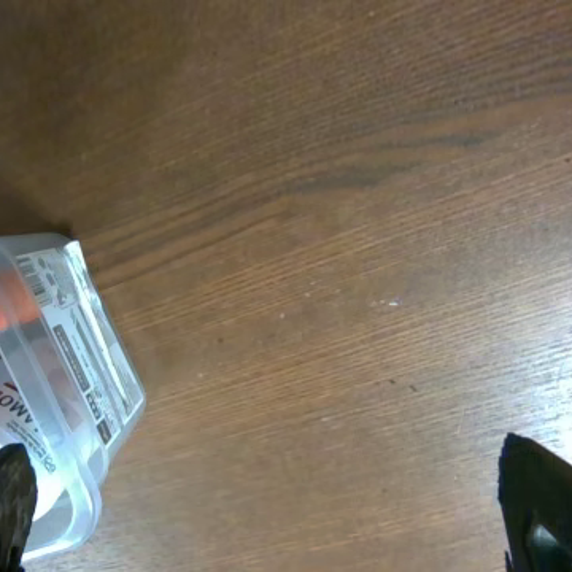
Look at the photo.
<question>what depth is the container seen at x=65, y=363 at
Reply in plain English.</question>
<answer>Around 8.3 inches.</answer>
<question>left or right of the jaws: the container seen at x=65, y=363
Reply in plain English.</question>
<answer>Left, judging by the image.</answer>
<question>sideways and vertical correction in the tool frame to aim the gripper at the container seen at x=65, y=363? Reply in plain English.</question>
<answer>It's 2.9 inches to the left and 1.8 inches down in the gripper's frame.</answer>
